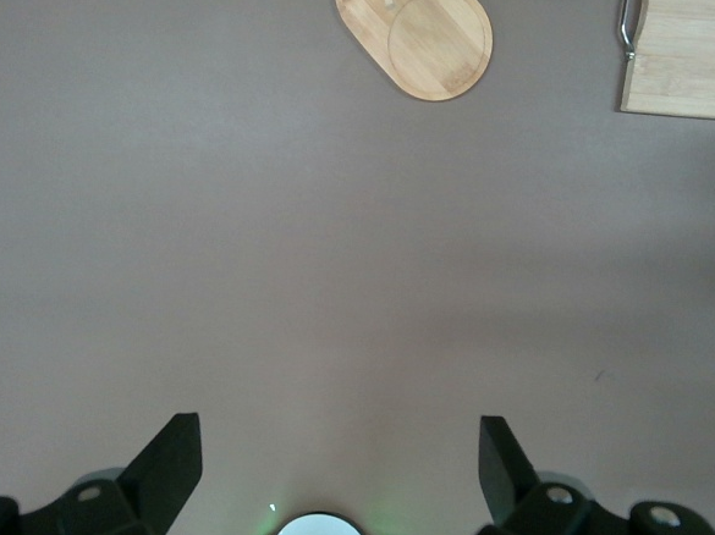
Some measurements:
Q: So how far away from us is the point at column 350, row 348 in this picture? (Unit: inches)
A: It's 26.2 in away.
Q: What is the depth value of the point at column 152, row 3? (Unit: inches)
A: About 23.3 in.
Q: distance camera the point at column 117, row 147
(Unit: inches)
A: Close to 24.7 in.
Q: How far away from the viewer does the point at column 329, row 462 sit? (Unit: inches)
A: Around 27.5 in.
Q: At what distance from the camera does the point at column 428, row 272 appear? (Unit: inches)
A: 25.2 in from the camera.
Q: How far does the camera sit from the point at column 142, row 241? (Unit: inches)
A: The camera is 25.6 in from the point at column 142, row 241.
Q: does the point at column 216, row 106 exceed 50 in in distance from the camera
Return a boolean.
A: false
